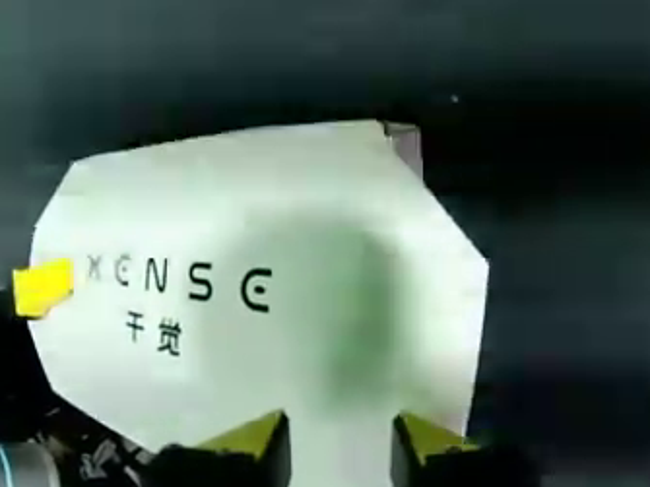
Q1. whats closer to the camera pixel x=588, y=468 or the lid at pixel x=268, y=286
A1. lid at pixel x=268, y=286

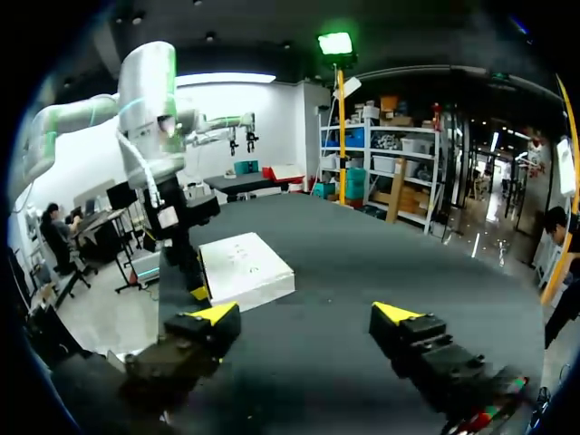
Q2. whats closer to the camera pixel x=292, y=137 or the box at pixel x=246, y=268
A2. box at pixel x=246, y=268

